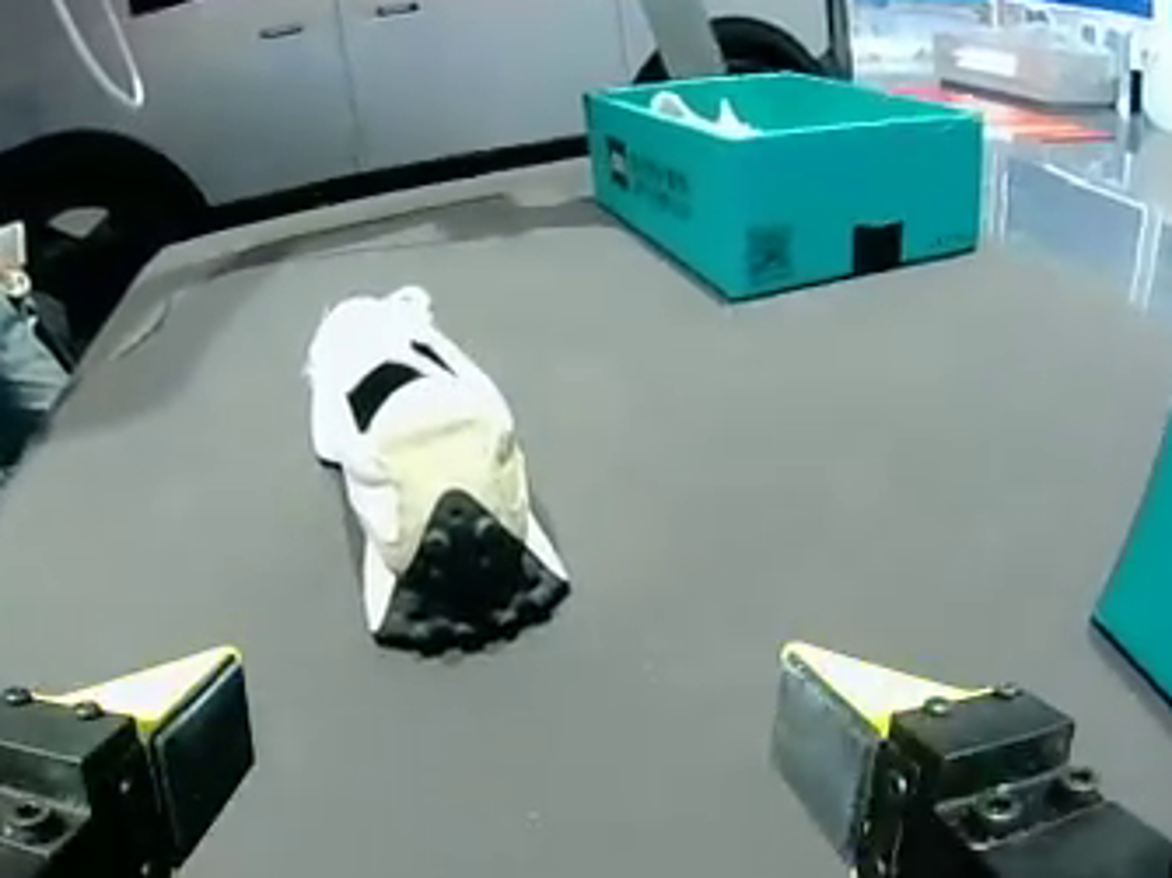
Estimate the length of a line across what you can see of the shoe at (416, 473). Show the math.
Actual size ≈ 7.7 cm
Edge pixels: (346, 497), (515, 440)
Size in the image = √((515 - 346)² + (497 - 440)²) = 178 px
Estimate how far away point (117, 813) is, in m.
0.068
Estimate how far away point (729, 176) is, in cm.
54.6
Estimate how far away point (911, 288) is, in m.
0.579
